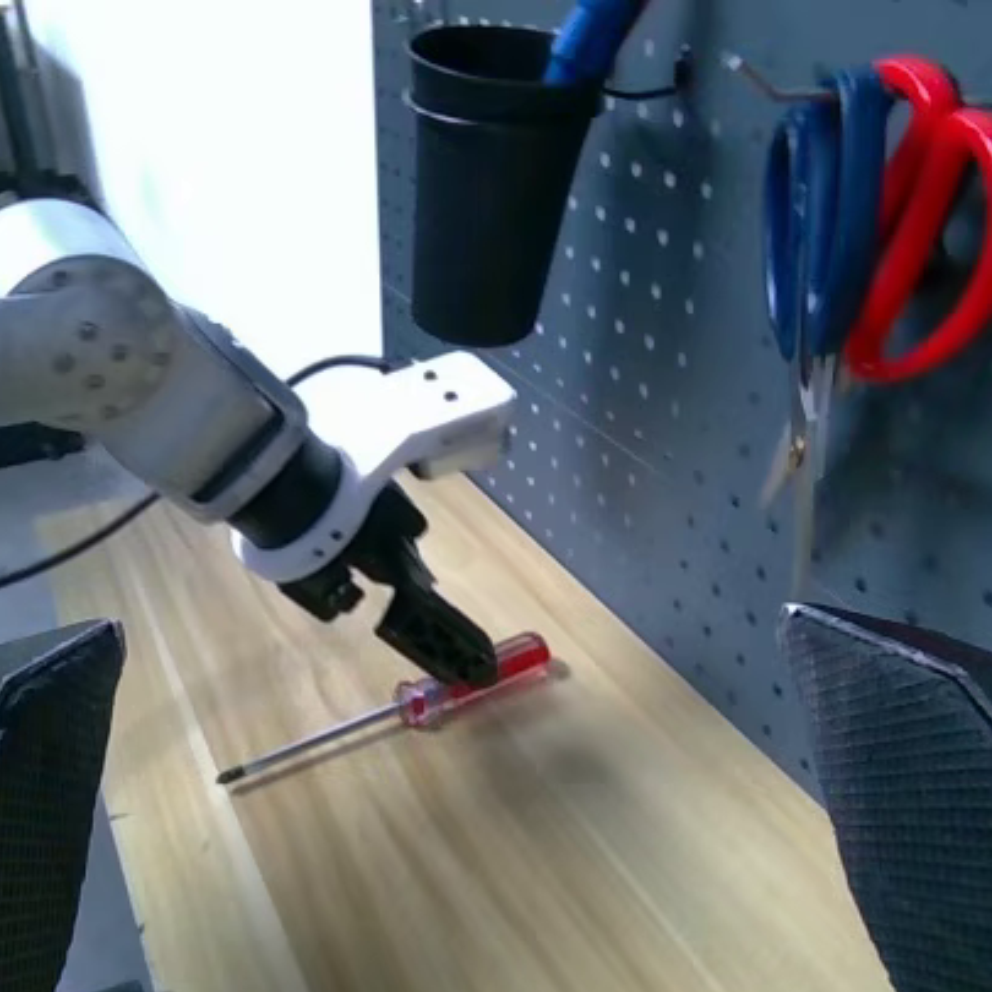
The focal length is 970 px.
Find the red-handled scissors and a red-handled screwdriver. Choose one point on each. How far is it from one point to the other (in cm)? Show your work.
Red-handled scissors: pixel (949, 135), depth ≈ 25.3 cm
Red-handled screwdriver: pixel (424, 699), depth ≈ 47.1 cm
Gap in the image plane ≈ 21.6 cm
Depth gap = 47.1 - 25.3 = 21.8 cm
Straight-line distance = √(gap in the image plane² + depth gap²) = √(21.6² + 21.8²) = 30.7 cm
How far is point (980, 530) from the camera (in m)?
0.31
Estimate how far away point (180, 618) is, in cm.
55.6
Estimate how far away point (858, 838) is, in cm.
8.9
